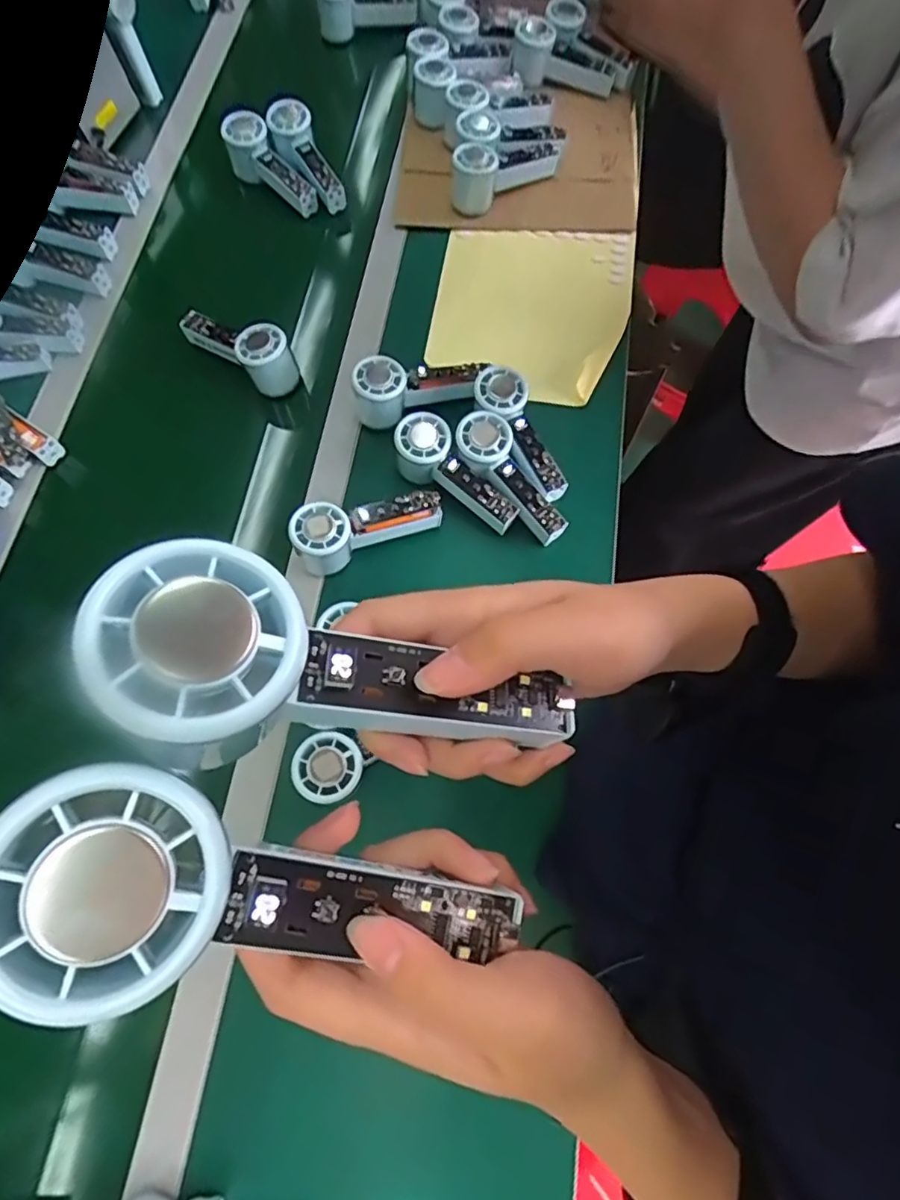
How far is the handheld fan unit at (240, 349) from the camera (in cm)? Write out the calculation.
Opposite edges: (188, 311), (297, 388)
Real span ≈ 15.5 cm
Span in pixels = √((297 − 188)² + (388 − 311)²) = 133 px
Focal length ≈ 590 px
Distance from the camera = focal length × real span / span in pixels = 590 × 15.5 / 133 = 68.8 cm
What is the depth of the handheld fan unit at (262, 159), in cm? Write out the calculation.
Opposite edges: (227, 113), (305, 219)
Real span ≈ 17.5 cm
Span in pixels = √((305 − 227)² + (219 − 113)²) = 132 px
Distance from the camera = focal length × real span / span in pixels = 590 × 17.5 / 132 = 78.2 cm
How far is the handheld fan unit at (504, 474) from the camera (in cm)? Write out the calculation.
Opposite edges: (462, 418), (563, 533)
Real span ≈ 16.0 cm
Span in pixels = √((563 − 462)² + (533 − 418)²) = 153 px
Distance from the camera = focal length × real span / span in pixels = 590 × 16.0 / 153 = 61.7 cm
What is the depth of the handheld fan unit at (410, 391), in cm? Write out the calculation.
Opposite edges: (351, 382), (474, 394)
Real span ≈ 13.6 cm
Span in pixels = √((474 − 351)² + (394 − 382)²) = 124 px
Distance from the camera = focal length × real span / span in pixels = 590 × 13.6 / 124 = 64.7 cm
